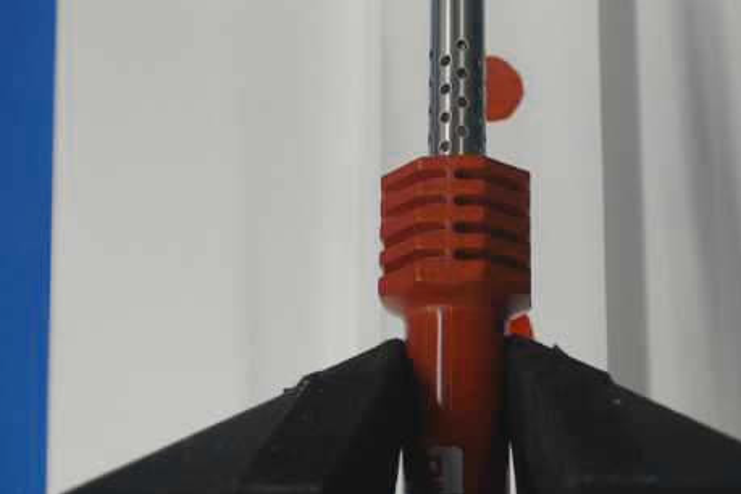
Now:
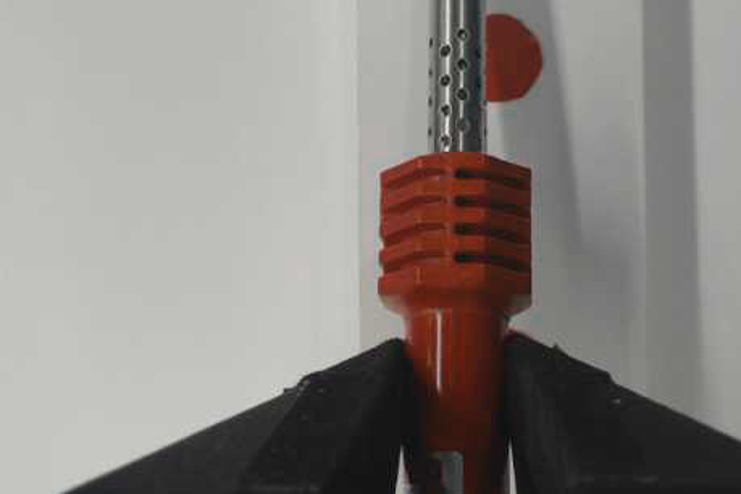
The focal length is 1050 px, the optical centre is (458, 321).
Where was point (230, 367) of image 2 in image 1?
[268, 333]
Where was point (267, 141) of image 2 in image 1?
[302, 155]
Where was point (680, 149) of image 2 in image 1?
[629, 167]
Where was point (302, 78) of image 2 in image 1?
[332, 107]
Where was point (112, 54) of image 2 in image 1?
[180, 86]
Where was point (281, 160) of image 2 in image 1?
[314, 171]
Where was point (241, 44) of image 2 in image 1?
[283, 81]
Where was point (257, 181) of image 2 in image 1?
[294, 187]
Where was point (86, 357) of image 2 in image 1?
[151, 324]
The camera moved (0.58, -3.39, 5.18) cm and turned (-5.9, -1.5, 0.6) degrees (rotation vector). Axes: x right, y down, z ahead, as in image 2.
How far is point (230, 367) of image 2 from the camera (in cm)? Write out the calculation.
In image 1: (268, 333)
Lens distortion: small
Corrected for the turn = (268, 333) rotated by (5.9, 1.5, -0.6) degrees = (295, 227)
Shift in y = 227 - 367 = -140 px
Pixels from centre = 227 - 321 = -94 px
Depth = (focal length · move down - pixels from centre · move ahead) / shift = (1050 · (-3.39) - (-94) · 5.18) / (-140) = (-3559.5 - (-486.92)) / (-140) = -3072.58 / (-140) = 21.9 cm
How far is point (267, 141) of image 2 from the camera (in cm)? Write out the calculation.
In image 1: (302, 155)
Lens distortion: small
Corrected for the turn = (302, 155) rotated by (5.9, 1.5, -0.6) degrees = (325, 44)
Shift in y = 44 - 141 = -97 px
Pixels from centre = 44 - 321 = -277 px
Depth = (focal length · move down - pixels from centre · move ahead) / shift = (1050 · (-3.39) - (-277) · 5.18) / (-97) = (-3559.5 - (-1434.86)) / (-97) = -2124.64 / (-97) = 21.9 cm
